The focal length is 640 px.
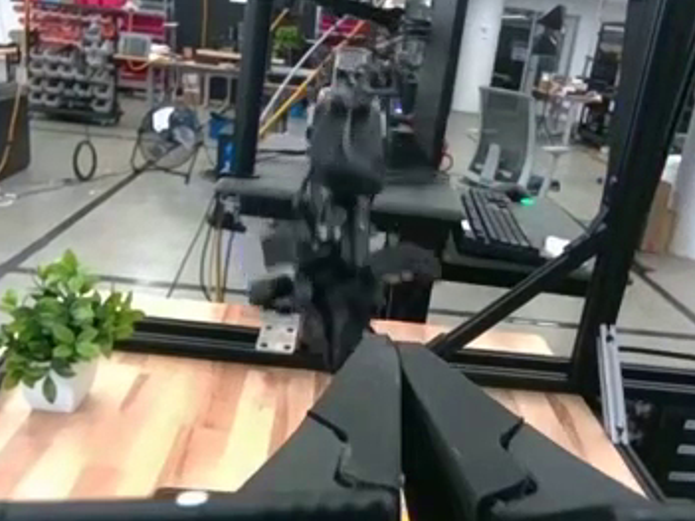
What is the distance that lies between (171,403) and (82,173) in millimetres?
3403

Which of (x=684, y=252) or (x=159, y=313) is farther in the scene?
(x=684, y=252)

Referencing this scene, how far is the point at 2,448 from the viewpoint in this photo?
54.1 centimetres

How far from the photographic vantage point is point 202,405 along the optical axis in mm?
622

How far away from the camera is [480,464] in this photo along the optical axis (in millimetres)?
67

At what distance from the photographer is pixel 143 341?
0.698 m

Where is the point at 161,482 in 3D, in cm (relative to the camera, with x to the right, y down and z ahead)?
(-15.5, 18.4, 53.1)

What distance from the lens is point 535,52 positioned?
3.689m

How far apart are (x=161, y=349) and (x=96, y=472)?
0.183 meters

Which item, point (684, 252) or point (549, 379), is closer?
point (549, 379)

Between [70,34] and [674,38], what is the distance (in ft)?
14.163

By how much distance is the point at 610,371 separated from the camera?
0.714m

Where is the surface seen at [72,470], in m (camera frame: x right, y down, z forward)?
(-0.229, 0.175, 0.531)

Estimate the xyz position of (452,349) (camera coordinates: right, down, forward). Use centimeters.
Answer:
(12.1, 10.3, 74.7)

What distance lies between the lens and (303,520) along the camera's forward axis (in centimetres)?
3.7

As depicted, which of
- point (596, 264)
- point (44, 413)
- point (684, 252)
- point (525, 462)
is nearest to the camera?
point (525, 462)

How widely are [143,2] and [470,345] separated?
4072 mm

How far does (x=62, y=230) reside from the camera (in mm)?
2973

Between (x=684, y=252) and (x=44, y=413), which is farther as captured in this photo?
(x=684, y=252)

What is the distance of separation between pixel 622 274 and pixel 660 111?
0.202 meters

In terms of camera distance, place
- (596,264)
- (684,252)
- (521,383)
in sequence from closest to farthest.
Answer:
(521,383) < (596,264) < (684,252)

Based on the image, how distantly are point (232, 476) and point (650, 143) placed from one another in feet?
1.802

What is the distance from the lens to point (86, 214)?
10.365ft
